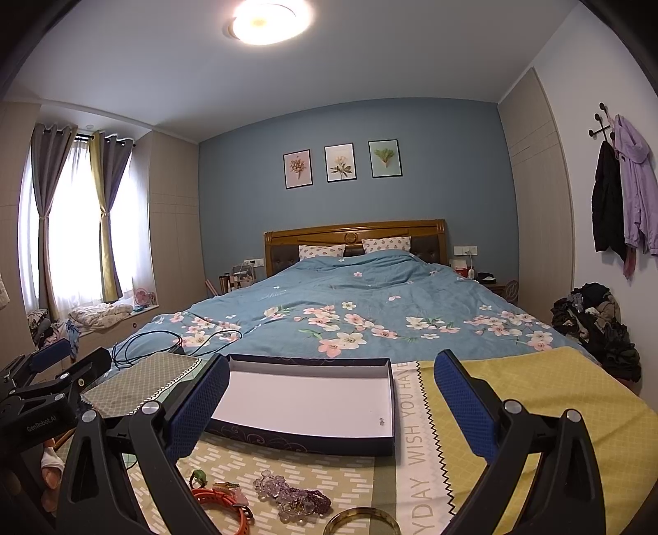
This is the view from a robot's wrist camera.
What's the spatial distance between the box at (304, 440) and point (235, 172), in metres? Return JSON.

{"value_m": 2.99}

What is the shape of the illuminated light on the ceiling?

The ceiling light is round.

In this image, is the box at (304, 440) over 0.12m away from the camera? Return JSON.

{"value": true}

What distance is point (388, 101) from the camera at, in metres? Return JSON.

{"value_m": 2.09}

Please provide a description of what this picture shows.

The picture shows a bedroom with a blue floral duvet on a bed, an open box and several pieces of jewellery in the foreground, robotic grippers at the edges, and three framed botanical pictures on a blue wall.

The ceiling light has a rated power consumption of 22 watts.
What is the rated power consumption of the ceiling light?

The ceiling light is rated at 22 watts.

